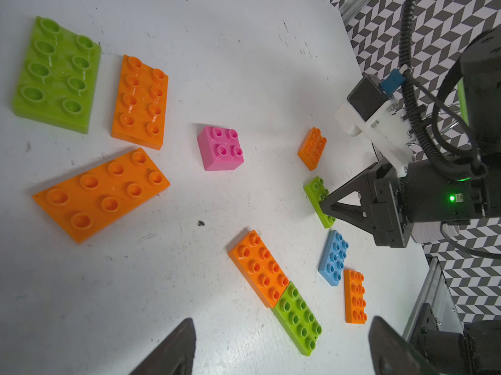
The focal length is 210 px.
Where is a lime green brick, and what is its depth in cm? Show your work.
Location: (57, 76)
Endpoints: (48, 123), (72, 32)
Apparent span = sqrt((72 - 48)^2 + (123 - 32)^2) = 94 px
Actual span ≈ 6.3 cm
Distance from the camera = focal length * actual span / apparent span = 210 * 6.3 / 94 = 14.1 cm
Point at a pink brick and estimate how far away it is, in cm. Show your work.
Location: (221, 152)
Endpoints: (200, 152), (239, 143)
Apparent span = sqrt((239 - 200)^2 + (152 - 143)^2) = 40 px
Actual span ≈ 3.6 cm
Distance from the camera = focal length * actual span / apparent span = 210 * 3.6 / 40 = 18.9 cm
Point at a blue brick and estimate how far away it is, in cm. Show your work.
Location: (330, 269)
Endpoints: (327, 281), (341, 236)
Apparent span = sqrt((341 - 327)^2 + (281 - 236)^2) = 47 px
Actual span ≈ 6.2 cm
Distance from the camera = focal length * actual span / apparent span = 210 * 6.2 / 47 = 27.7 cm
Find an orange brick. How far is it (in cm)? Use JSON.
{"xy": [91, 199], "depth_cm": 12.7}
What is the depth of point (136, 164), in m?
0.146
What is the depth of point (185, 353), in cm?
8.1
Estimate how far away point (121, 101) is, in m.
0.150
